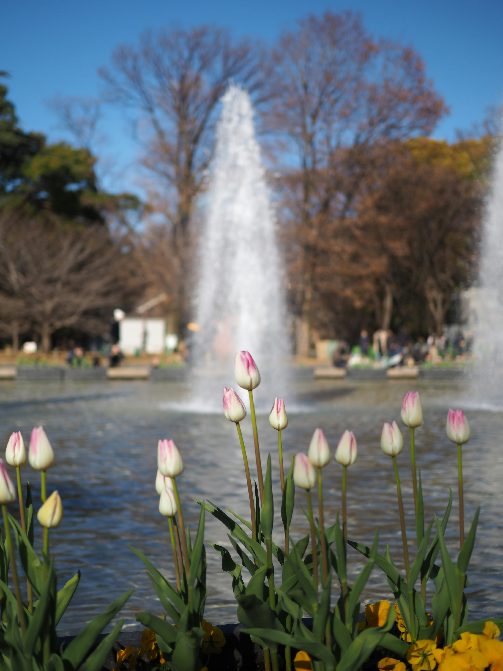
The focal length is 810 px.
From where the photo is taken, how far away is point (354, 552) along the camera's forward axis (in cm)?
567

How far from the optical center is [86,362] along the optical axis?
27.7 metres

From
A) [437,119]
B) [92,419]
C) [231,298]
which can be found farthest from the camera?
[437,119]

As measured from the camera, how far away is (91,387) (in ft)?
74.4

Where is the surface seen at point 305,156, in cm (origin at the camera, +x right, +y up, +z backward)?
(283, 937, -4247)

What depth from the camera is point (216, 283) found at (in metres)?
26.1

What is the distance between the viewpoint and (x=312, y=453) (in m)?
2.29

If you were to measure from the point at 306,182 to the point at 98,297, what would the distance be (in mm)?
12359

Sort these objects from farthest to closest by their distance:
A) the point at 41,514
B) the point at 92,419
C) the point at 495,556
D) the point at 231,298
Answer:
the point at 231,298 > the point at 92,419 > the point at 495,556 > the point at 41,514

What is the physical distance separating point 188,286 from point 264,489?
41832mm

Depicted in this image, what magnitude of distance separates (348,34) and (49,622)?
141ft

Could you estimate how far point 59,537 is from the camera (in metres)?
6.09

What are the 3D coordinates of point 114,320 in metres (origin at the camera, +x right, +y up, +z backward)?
(-6.74, 0.72, -40.09)

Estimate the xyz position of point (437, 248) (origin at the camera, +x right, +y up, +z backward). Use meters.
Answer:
(10.27, 4.81, -44.78)

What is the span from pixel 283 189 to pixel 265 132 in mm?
3139

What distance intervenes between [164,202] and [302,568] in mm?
43224

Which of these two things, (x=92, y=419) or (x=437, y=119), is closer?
(x=92, y=419)

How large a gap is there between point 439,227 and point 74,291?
19.9 metres

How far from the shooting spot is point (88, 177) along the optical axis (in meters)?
48.8

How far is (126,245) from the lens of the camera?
53.0 meters

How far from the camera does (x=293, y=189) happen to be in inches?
1716

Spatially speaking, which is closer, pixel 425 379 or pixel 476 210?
pixel 425 379

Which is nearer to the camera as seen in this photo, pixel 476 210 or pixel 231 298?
pixel 231 298
